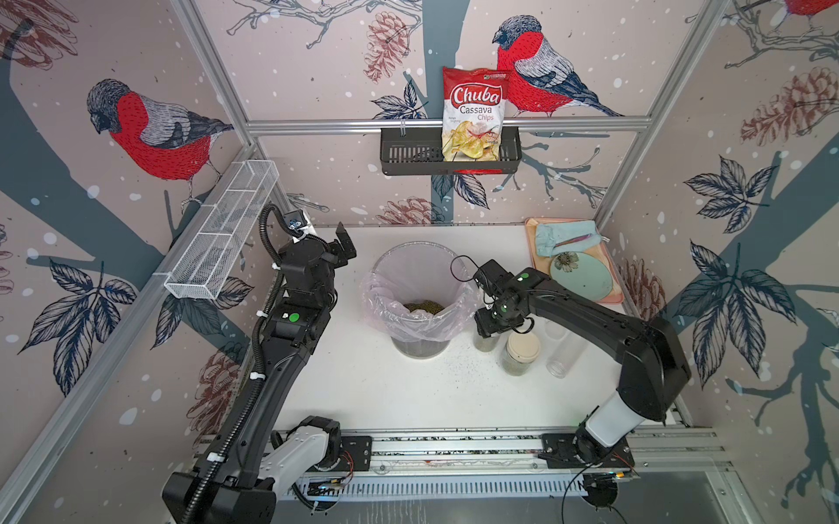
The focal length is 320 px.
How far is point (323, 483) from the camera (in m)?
0.718
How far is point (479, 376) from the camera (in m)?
0.867
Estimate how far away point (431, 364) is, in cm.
89.2
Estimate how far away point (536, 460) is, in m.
0.733
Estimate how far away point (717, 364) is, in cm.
76.9
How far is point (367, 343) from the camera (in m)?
0.924
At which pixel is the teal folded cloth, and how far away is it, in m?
(554, 237), 1.185 m
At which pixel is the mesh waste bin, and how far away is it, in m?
(410, 350), 0.860 m
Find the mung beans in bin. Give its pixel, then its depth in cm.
(428, 306), 99.7 cm
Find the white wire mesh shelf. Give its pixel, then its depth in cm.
(247, 185), 92.4 cm
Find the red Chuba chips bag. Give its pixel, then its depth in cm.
(471, 130), 89.0 cm
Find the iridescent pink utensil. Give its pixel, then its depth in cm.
(570, 240), 120.4 cm
